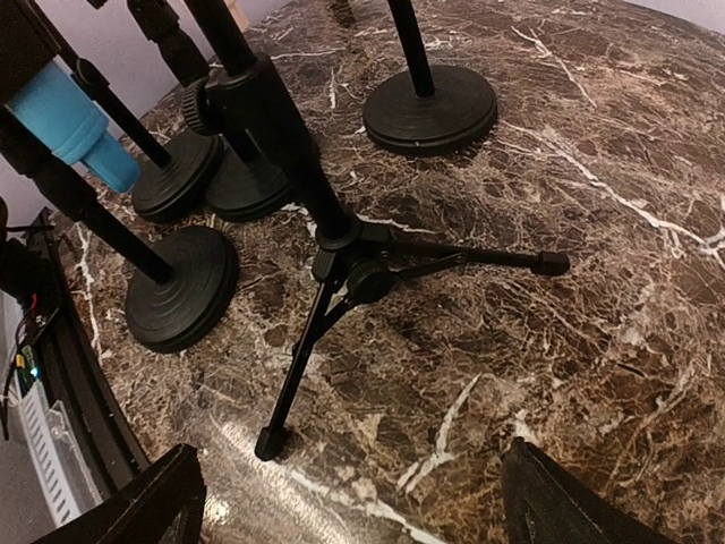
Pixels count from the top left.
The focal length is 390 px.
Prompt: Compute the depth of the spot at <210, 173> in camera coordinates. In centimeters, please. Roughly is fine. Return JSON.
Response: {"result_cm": 33}

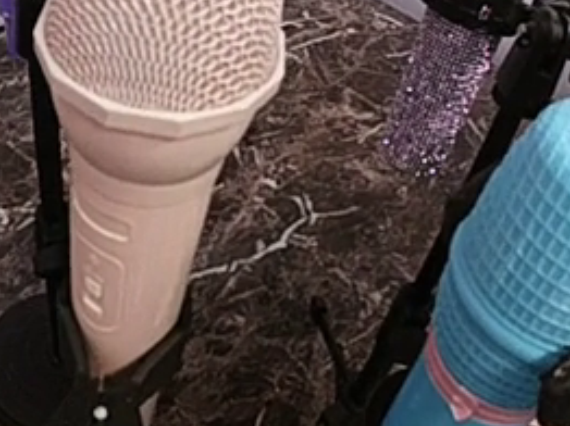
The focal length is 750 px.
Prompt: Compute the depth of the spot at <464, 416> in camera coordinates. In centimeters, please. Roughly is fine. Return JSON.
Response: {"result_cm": 16}

